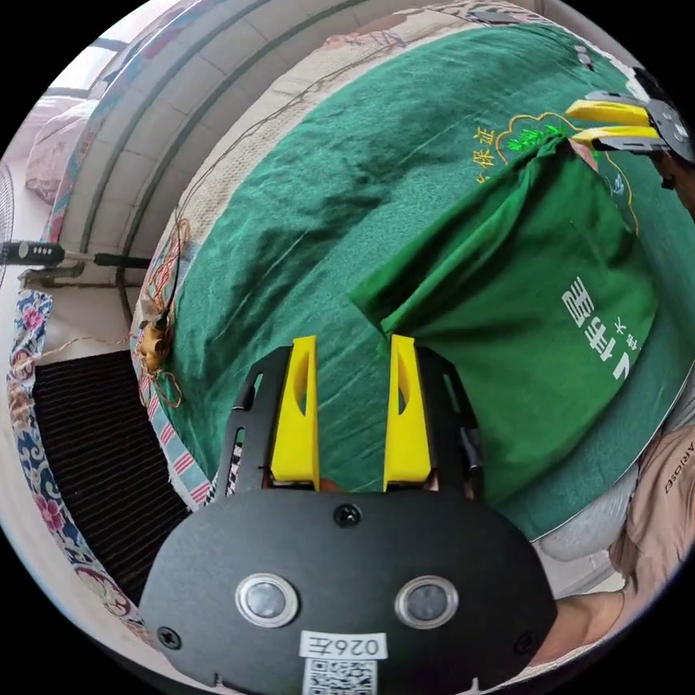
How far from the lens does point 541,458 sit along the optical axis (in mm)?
204

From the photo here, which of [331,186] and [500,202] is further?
[331,186]

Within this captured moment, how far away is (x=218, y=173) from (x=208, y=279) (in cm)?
25.3

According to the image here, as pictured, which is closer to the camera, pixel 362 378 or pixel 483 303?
pixel 483 303

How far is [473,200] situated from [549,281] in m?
0.129

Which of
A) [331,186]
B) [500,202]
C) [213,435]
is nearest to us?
[500,202]

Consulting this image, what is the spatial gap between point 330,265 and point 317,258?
0.022 metres

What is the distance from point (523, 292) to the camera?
200mm

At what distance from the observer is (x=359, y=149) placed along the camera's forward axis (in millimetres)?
242

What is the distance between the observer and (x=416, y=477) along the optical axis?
0.062 meters

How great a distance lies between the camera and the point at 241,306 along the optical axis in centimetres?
34.6

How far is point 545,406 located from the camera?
7.89 inches

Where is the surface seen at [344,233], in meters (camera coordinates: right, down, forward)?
(-0.005, -0.156, 0.286)

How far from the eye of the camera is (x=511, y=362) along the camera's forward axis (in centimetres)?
21.0

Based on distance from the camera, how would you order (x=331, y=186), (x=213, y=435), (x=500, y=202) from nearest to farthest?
(x=500, y=202) → (x=331, y=186) → (x=213, y=435)

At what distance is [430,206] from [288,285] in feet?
0.749

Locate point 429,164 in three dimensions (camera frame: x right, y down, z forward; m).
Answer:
(0.107, -0.243, 0.226)

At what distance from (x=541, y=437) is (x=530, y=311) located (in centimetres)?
15.8

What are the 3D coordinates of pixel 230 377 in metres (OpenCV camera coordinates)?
(-0.226, 0.059, 0.399)

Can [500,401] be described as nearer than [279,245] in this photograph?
Yes

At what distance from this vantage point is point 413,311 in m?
0.233

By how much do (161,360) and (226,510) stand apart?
0.542 metres

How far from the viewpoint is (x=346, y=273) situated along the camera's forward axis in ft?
0.960
